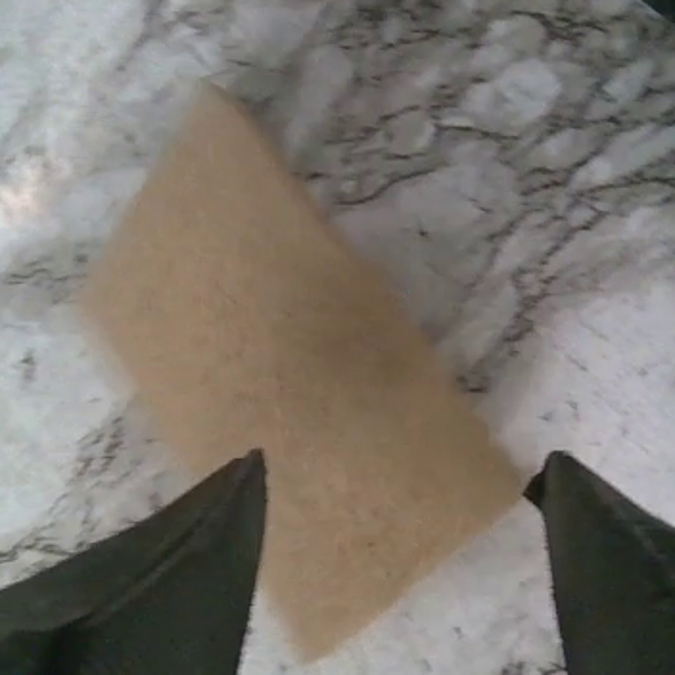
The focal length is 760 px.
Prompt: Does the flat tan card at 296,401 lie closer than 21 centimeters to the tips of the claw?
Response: yes

